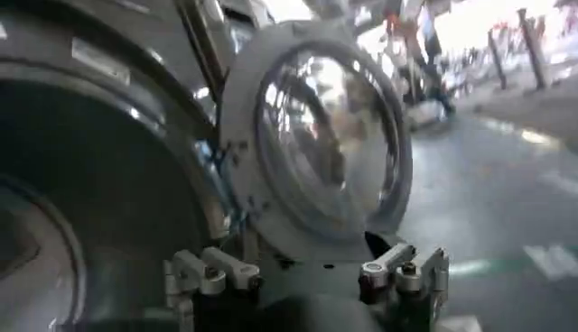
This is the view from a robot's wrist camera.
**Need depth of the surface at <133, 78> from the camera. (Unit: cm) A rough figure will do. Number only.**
43

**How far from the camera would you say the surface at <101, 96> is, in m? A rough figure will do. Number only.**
0.39

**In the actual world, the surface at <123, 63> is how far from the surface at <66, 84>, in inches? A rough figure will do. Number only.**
3

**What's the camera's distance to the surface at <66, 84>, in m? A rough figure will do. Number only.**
0.35

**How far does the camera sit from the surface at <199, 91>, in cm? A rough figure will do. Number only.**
54

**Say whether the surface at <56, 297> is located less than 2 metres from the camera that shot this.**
Yes

